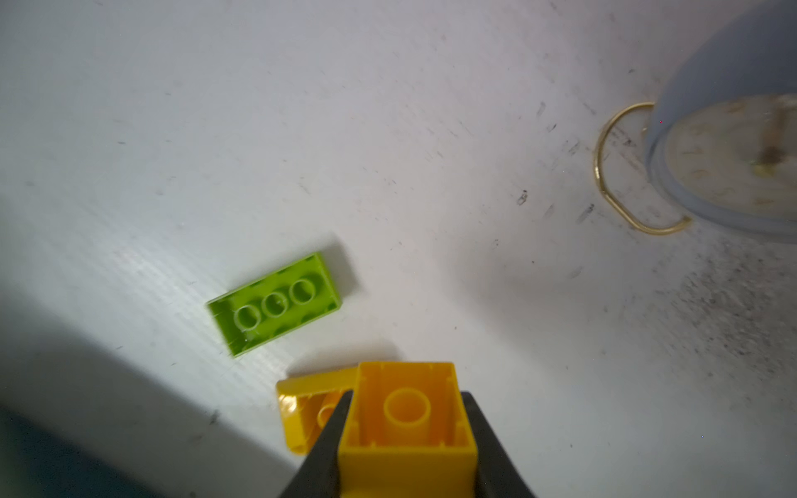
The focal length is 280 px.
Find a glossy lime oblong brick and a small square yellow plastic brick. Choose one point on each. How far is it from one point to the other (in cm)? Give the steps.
Glossy lime oblong brick: pixel (280, 301), depth ≈ 15.4 cm
Small square yellow plastic brick: pixel (411, 395), depth ≈ 8.6 cm
Difference in the image plane ≈ 7.1 cm
Depth difference = 15.4 - 8.6 = 6.8 cm
Total distance = √(difference in the image plane² + depth difference²) = √(7.1² + 6.8²) = 9.8 cm
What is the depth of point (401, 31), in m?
0.151
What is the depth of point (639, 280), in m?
0.171
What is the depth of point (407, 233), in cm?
16.1
